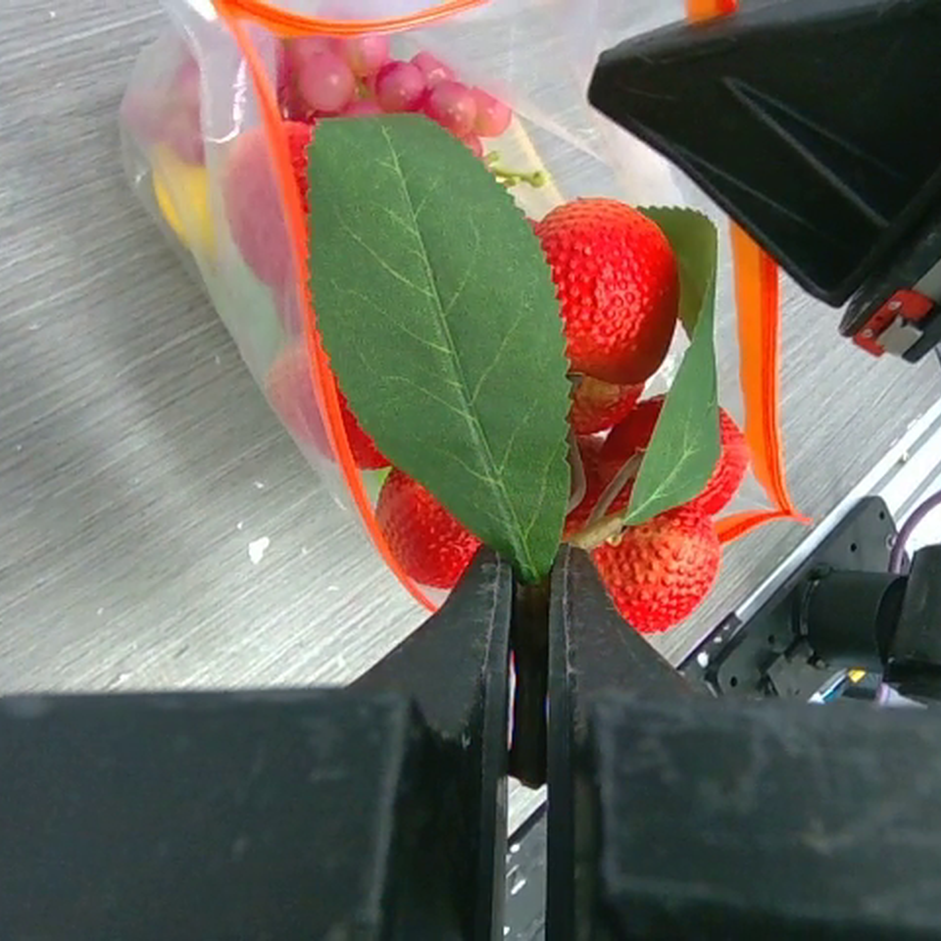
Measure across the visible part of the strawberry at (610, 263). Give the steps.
Actual size ≈ 3.9 cm
Edge pixels: (594, 199), (640, 382)
Size in the image = √((640 - 594)² + (382 - 199)²) = 189 px
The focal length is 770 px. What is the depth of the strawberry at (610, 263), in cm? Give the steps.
Depth = focal length · actual size / size in the image = 770 · 3.9 / 189 = 15.9 cm
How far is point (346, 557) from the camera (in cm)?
34.7
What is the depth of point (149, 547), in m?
0.305
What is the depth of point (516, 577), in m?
0.124
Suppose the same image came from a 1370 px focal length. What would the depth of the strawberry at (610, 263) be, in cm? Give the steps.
Depth = focal length · actual size / size in the image = 1370 · 3.9 / 189 = 28.3 cm
